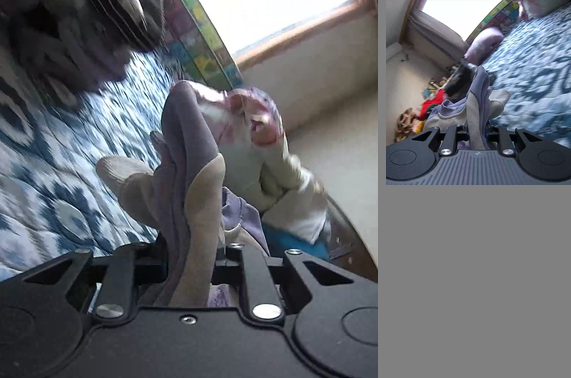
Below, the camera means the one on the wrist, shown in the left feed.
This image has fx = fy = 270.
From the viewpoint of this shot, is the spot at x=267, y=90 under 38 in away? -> no
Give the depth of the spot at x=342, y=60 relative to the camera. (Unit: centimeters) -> 176.9 cm
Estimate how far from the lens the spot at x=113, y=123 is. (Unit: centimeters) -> 50.6 cm
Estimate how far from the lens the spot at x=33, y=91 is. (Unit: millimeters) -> 307 mm
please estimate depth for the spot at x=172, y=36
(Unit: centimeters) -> 159.2 cm
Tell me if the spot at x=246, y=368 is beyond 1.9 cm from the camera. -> yes
